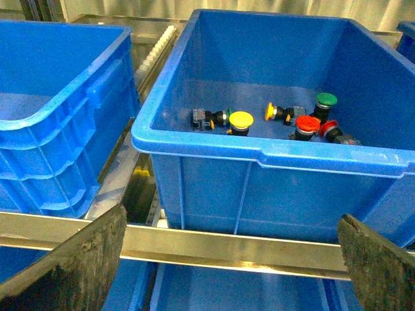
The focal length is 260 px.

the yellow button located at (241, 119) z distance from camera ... 44.4 centimeters.
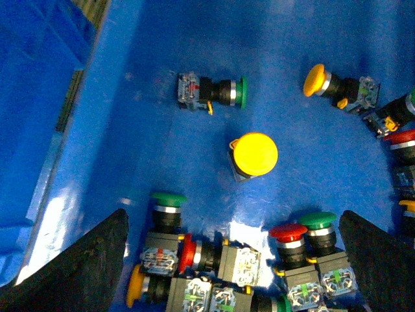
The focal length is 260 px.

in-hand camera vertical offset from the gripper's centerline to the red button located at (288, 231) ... 10.7 centimeters down.
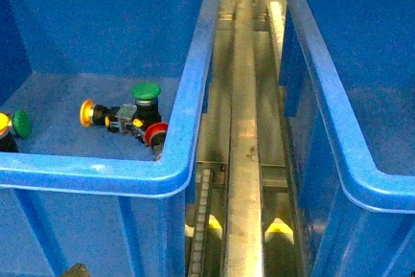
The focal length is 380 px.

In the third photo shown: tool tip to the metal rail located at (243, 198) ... 29.1 centimeters.
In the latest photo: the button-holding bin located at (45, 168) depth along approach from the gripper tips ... 12.1 centimeters.
